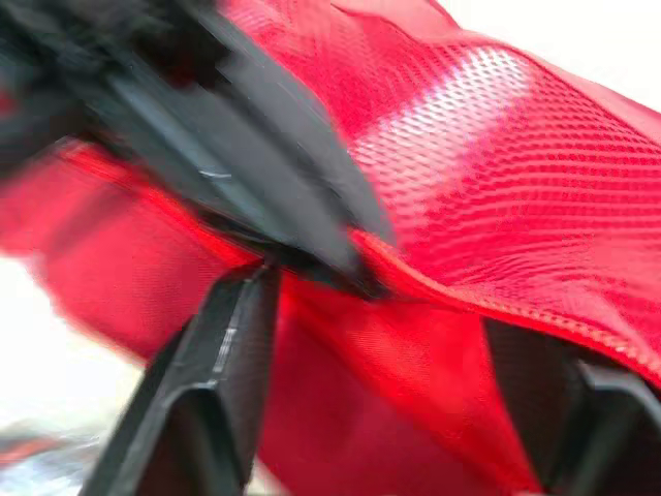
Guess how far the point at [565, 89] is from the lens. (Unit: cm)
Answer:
13.8 cm.
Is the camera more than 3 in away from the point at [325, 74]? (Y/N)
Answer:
Y.
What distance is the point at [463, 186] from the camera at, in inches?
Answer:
4.6 in.
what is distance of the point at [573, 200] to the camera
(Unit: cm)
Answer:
12.1 cm.
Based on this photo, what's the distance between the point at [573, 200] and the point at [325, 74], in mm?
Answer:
92 mm.
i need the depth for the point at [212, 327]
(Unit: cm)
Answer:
6.7 cm.
